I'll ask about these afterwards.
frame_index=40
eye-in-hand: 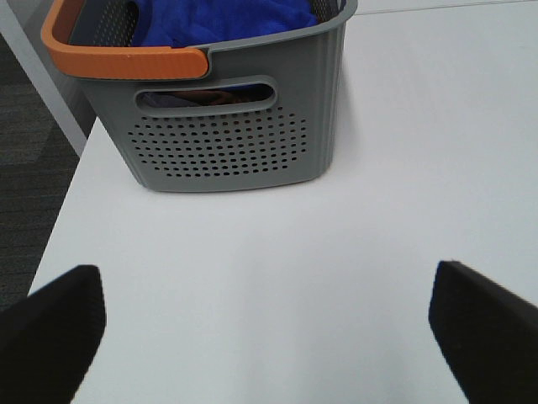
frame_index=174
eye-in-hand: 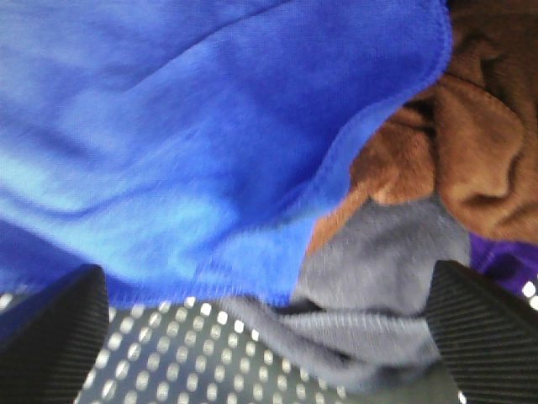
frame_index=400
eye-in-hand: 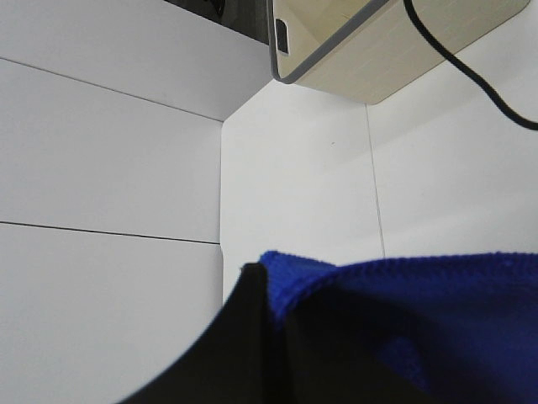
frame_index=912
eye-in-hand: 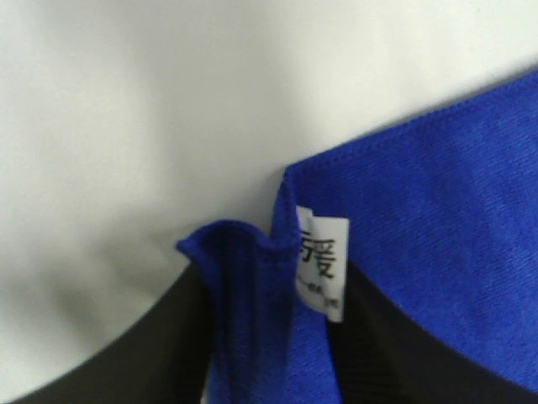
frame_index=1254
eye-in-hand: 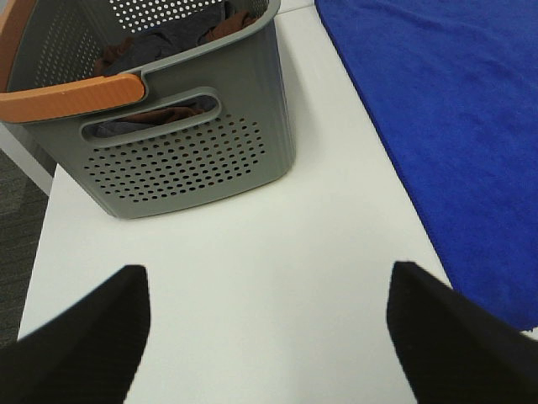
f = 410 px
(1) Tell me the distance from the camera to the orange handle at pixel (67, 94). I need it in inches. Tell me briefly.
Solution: 12.4 inches from the camera.
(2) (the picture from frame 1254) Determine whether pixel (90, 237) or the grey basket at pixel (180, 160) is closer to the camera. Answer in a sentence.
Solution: The grey basket at pixel (180, 160) is nearer.
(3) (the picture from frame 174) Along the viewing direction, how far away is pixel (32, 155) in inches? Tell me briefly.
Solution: About 6.7 inches from the camera.
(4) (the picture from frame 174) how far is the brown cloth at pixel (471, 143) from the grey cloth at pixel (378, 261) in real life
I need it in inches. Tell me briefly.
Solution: 2.5 inches
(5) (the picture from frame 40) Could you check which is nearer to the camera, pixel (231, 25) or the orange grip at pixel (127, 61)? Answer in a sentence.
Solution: It looks like the orange grip at pixel (127, 61) is nearer.
